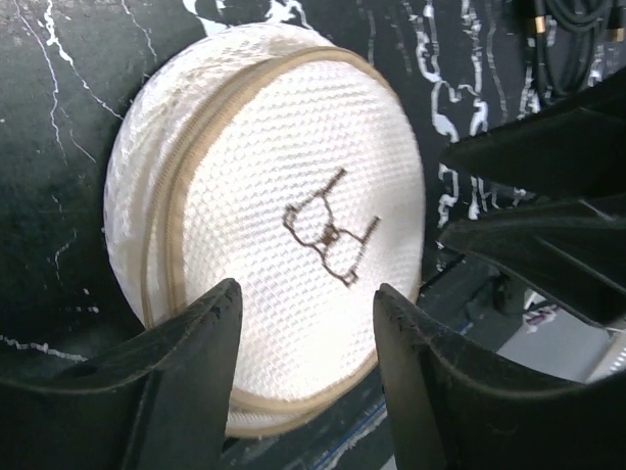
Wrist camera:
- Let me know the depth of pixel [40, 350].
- Around 6.4in
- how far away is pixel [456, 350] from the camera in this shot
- Around 3.4in
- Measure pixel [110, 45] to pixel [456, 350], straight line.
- Around 6.0in
